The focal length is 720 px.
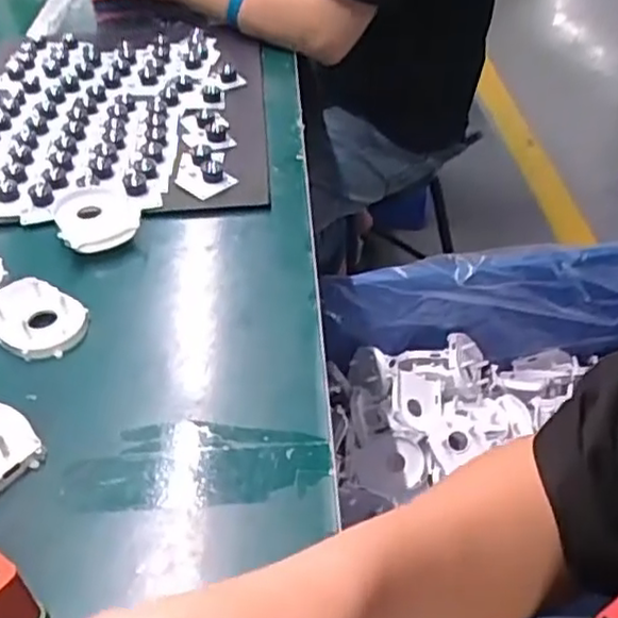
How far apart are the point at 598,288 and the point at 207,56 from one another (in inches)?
21.60

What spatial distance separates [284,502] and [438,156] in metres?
0.827

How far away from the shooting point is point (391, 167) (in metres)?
1.133

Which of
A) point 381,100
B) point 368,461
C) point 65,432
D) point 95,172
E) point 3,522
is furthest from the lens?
point 381,100

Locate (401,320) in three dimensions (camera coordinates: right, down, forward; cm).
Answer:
(11.1, 1.5, 86.8)

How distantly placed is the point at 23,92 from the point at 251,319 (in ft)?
1.552

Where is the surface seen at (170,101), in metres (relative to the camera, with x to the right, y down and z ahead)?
(-0.154, -0.230, 0.821)

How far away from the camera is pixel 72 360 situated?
1.766ft

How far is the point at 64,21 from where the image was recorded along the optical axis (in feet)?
3.568

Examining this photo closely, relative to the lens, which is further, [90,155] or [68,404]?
[90,155]

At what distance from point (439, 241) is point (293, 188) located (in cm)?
110.3

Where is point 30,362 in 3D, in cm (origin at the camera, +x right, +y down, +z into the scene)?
(-21.1, 4.0, 53.9)

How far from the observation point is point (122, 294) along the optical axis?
587 mm

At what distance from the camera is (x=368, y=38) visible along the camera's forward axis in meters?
0.932

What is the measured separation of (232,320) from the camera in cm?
56.0

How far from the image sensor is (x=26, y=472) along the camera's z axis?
45.4 centimetres

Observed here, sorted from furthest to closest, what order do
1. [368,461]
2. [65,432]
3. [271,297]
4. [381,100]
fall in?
[381,100] > [368,461] > [271,297] > [65,432]

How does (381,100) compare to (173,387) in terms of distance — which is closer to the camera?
(173,387)

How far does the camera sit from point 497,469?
0.342 m

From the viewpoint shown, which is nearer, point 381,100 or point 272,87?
point 272,87

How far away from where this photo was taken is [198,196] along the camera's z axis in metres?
0.696

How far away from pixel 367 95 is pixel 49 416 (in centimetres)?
76.5

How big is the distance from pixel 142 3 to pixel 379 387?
0.620 meters
